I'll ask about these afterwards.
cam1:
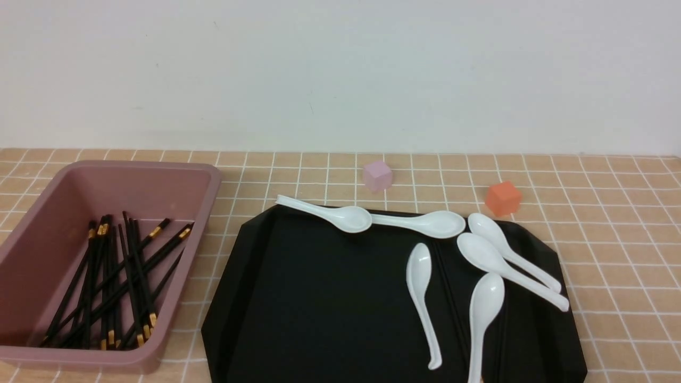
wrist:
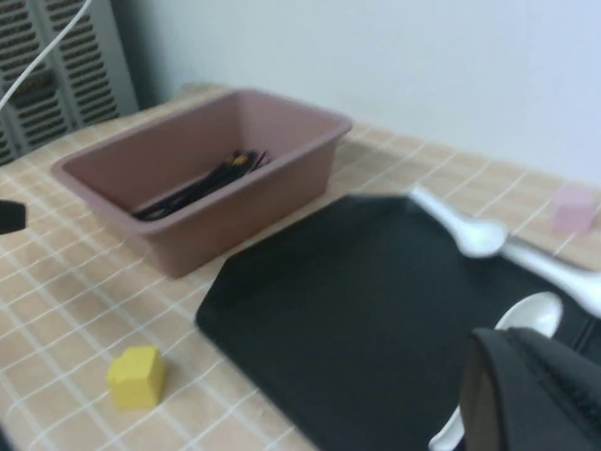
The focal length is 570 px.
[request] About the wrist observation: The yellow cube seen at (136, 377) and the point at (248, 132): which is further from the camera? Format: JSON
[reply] {"estimate": "point at (248, 132)"}
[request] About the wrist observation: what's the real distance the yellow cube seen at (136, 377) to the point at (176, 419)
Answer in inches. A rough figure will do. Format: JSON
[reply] {"estimate_in": 2}
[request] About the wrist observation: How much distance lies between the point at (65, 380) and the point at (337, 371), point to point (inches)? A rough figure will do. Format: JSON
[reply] {"estimate_in": 10}
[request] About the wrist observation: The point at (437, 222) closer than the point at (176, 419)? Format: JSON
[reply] {"estimate": false}
